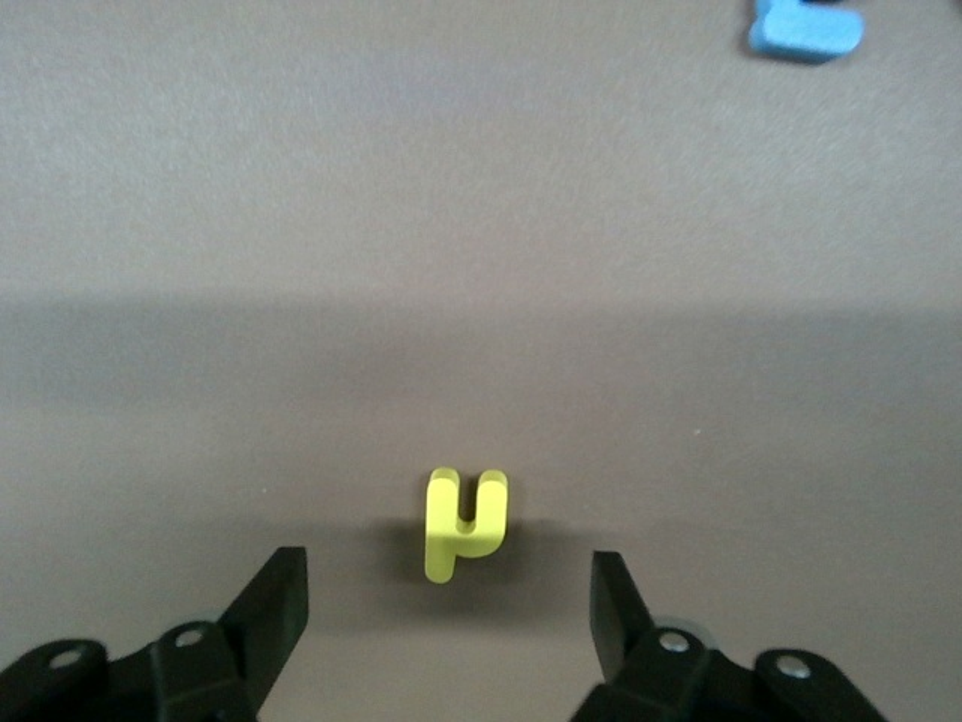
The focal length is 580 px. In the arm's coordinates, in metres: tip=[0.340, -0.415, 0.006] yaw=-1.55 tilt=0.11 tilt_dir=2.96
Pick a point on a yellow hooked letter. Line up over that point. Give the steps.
Yellow hooked letter: pixel (460, 525)
Where the gripper would land: (451, 573)
Offset right in the picture ≈ 0.003 m
Offset up in the picture ≈ 0.014 m
Picture right, in the arm's axes = (cos(yaw), sin(yaw)) = (cos(-1.55), sin(-1.55)) = (0.021, -1.000)
Picture up, in the arm's axes = (-sin(yaw), cos(yaw)) = (1.000, 0.021)
Move = offset right × picture right + offset up × picture up = 0.003 × (0.021, -1.000) + 0.014 × (1.000, 0.021) = (0.014, -0.003) m
Target = tip + move = (0.340, -0.415) + (0.014, -0.003) = (0.354, -0.418) m
Distance to move = √(0.014² + (-0.003)²) = 0.014 m
Already lined up (within 0.02 m)? 0.014 < 0.02, so yes
